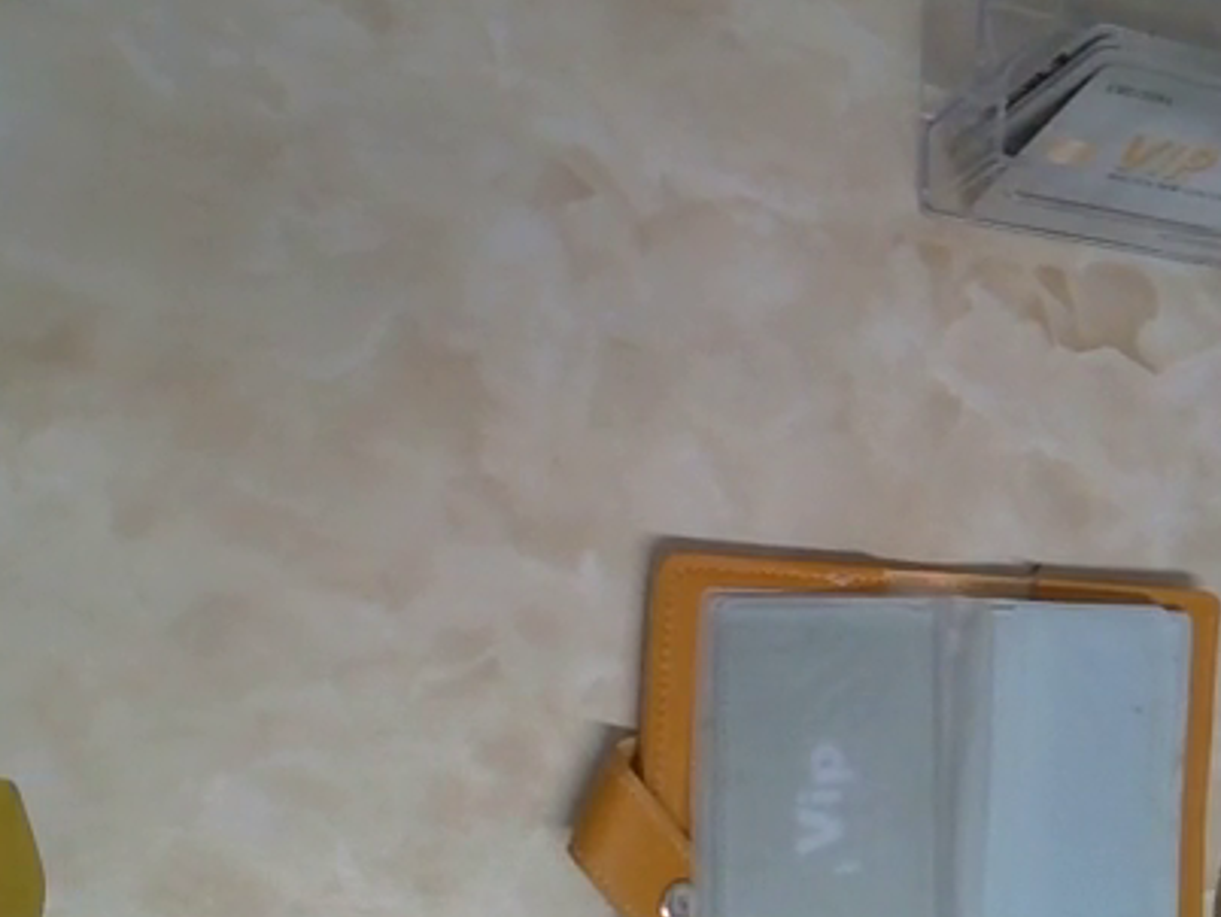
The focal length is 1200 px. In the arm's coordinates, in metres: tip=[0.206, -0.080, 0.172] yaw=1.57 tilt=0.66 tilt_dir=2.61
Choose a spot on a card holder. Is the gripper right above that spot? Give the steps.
Card holder: pixel (636, 812)
Where the gripper would land: (339, 653)
Gap right in the picture ≈ 0.061 m
Gap up in the picture ≈ -0.033 m
Picture right, in the arm's axes = (cos(yaw), sin(yaw)) = (cos(1.57), sin(1.57)) = (0.001, 1.000)
Picture up, in the arm's axes = (-sin(yaw), cos(yaw)) = (-1.000, 0.001)
Move = gap right × picture right + gap up × picture up = 0.061 × (0.001, 1.000) + (-0.033) × (-1.000, 0.001) = (0.033, 0.061) m
New position = tip + move = (0.206, -0.080) + (0.033, 0.061) = (0.239, -0.019) m
Distance to move = √(0.033² + 0.061²) = 0.069 m
Lined up (within 0.02 m)? 0.069 ≥ 0.02, so no
